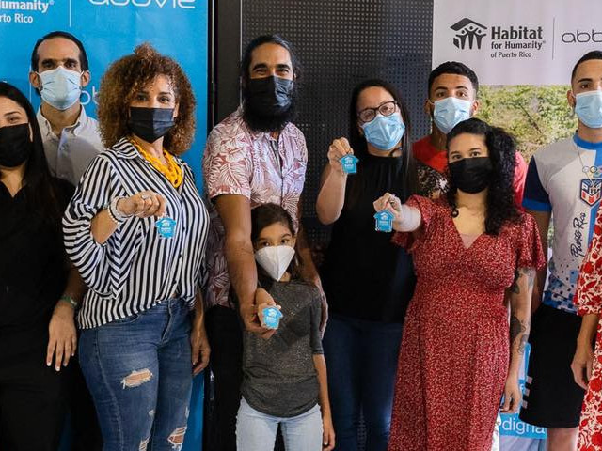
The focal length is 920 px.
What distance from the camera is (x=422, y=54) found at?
13.7 ft

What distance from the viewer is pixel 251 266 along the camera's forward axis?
9.77ft

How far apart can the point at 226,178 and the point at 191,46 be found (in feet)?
3.48

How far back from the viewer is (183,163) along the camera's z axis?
9.70 feet

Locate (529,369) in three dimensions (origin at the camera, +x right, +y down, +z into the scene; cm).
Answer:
(84, 53, 340)

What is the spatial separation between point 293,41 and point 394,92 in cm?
90

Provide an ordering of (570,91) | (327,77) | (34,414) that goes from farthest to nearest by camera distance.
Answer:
(327,77), (570,91), (34,414)

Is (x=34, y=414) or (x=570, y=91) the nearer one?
(x=34, y=414)

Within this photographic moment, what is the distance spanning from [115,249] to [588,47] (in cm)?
251

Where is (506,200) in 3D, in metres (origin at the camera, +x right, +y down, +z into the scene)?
(0.68, -0.08, 3.04)

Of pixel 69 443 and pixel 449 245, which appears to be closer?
pixel 449 245

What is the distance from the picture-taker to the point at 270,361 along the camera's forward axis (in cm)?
311

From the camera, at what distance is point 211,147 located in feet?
10.4

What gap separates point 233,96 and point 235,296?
117cm

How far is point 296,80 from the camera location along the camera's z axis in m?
3.26

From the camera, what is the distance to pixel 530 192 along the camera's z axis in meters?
3.41

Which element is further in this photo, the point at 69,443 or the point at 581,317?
the point at 69,443

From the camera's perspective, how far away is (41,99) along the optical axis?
3.42m

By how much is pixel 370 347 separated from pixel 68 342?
109cm

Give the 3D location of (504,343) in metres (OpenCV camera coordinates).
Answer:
(0.68, 0.39, 3.07)

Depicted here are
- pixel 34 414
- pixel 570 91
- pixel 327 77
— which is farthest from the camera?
pixel 327 77

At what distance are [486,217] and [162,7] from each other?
168 centimetres

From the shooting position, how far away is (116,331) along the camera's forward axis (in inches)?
109
